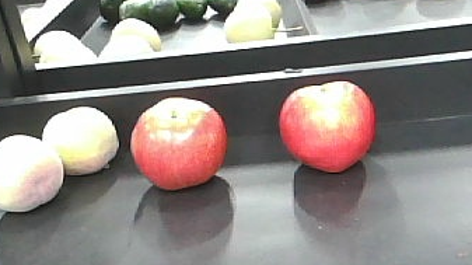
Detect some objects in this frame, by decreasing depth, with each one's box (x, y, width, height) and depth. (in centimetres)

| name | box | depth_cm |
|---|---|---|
| red apple | [279, 80, 96, 92] | 68.6 |
| red apple | [130, 97, 97, 94] | 68.5 |

